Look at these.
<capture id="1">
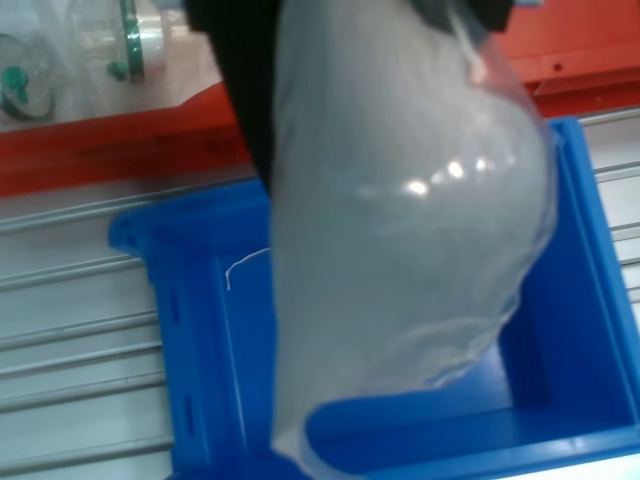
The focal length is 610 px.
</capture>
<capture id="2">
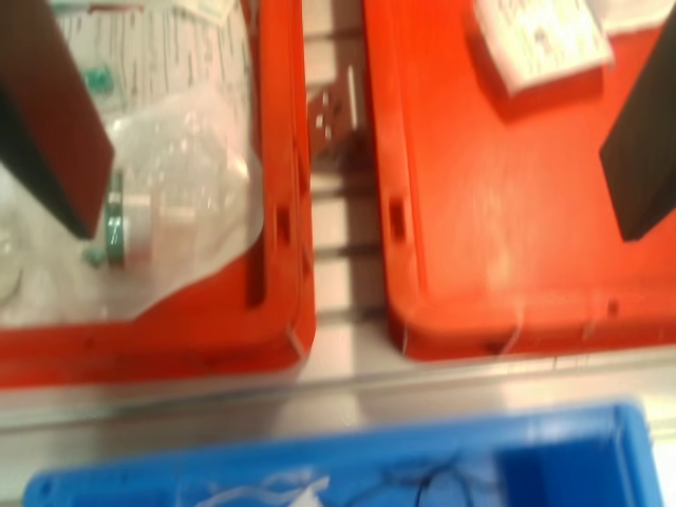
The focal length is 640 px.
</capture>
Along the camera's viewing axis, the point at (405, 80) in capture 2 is 42.8 cm out.
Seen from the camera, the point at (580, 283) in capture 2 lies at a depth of 37.2 cm.
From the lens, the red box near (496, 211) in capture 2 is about 39.1 cm away.
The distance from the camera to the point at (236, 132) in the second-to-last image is 35.7 cm.
